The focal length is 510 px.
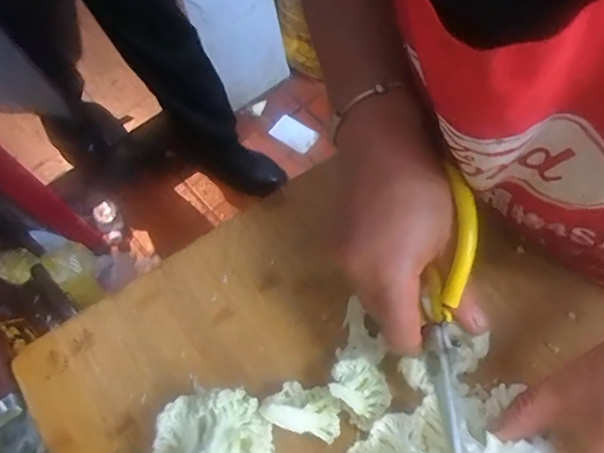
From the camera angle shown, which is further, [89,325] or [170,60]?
[170,60]

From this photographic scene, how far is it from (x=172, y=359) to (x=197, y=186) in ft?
3.54

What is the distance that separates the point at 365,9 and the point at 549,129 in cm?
17.0

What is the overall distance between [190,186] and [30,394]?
1073 mm

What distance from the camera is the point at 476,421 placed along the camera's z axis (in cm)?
30.7

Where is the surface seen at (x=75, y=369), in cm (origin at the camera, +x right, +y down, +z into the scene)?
(-16.2, 10.4, 38.3)

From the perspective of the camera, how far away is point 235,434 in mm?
297

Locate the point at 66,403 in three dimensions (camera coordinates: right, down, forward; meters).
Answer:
(-0.164, 0.125, 0.371)

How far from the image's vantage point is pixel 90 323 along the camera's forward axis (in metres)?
0.40

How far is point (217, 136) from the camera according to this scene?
1.43m

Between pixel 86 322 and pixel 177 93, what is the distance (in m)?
1.00

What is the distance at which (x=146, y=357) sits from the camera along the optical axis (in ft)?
1.24

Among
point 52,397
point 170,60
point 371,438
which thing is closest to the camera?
point 371,438

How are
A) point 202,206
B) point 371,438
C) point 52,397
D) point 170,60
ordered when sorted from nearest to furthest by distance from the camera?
point 371,438
point 52,397
point 170,60
point 202,206

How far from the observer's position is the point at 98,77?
141.8 cm

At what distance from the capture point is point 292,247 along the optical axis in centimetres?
40.3

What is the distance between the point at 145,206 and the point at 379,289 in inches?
47.89

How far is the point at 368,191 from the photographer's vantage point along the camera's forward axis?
30.0cm

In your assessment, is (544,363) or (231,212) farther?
(231,212)

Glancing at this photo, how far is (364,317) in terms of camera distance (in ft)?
1.20

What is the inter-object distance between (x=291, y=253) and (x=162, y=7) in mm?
994

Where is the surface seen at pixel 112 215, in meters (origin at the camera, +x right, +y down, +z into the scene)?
(-0.476, -0.022, 1.376)

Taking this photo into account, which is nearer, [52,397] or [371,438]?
[371,438]
